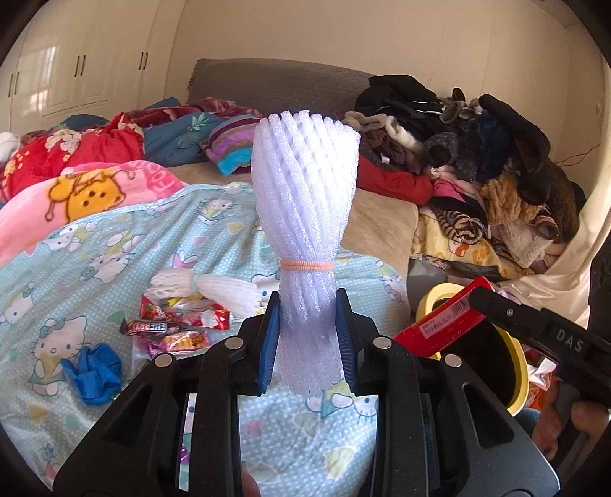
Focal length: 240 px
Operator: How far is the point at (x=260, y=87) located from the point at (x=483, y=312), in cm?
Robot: 185.3 centimetres
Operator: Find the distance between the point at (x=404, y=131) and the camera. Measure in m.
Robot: 0.869 metres
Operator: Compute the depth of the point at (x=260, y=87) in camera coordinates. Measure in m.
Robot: 1.453 metres
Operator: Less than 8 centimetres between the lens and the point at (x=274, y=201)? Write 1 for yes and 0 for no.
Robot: 0
